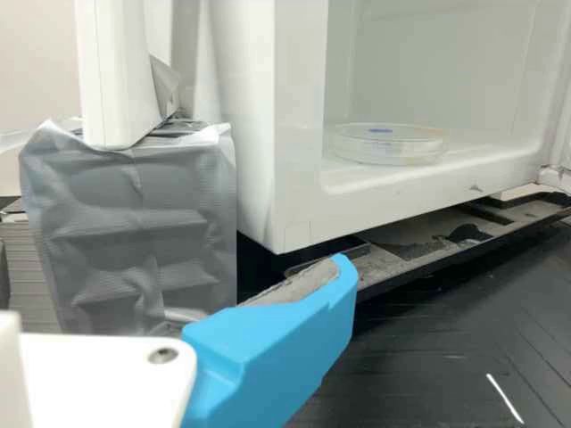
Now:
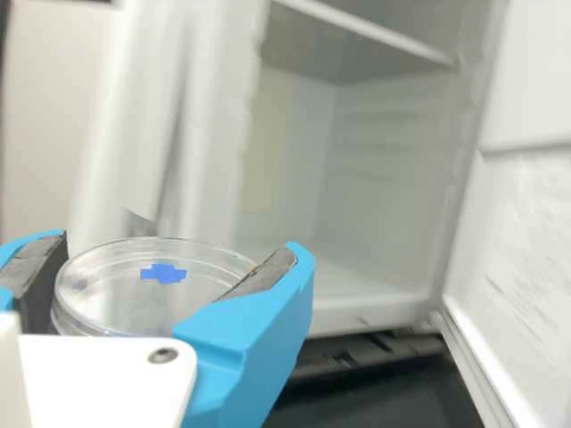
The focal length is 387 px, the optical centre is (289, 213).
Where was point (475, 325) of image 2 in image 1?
out of view
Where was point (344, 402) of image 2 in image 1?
[485, 287]
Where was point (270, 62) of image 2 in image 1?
out of view
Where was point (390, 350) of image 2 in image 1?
[507, 221]
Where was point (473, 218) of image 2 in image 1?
out of view
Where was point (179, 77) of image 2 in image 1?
out of view
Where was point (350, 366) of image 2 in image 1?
[478, 242]
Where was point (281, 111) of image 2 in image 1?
out of view
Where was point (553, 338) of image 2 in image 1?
out of view
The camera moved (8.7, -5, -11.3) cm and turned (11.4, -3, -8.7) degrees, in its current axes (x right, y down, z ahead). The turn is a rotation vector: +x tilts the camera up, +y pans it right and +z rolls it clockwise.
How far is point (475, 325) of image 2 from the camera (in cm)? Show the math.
Same point in image 1: out of view, so can't triangulate
Estimated depth ≈ 36.0 cm
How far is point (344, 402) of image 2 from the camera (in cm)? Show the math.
Same point in image 1: (485, 287)
Lens distortion: small
With the camera's turn undone = (485, 287) rotated by (-11.4, 3, 8.7) degrees = (505, 409)
Shift in x = 505 - 344 = 161 px
Pixels from centre = 505 - 289 = 216 px
Depth = (focal length · move right - pixels from centre · move ahead) / shift = (387 · 8.7 - 216 · (-11.3)) / 161 = (3366.9 - (-2440.8)) / 161 = 5807.7 / 161 = 36.1 cm
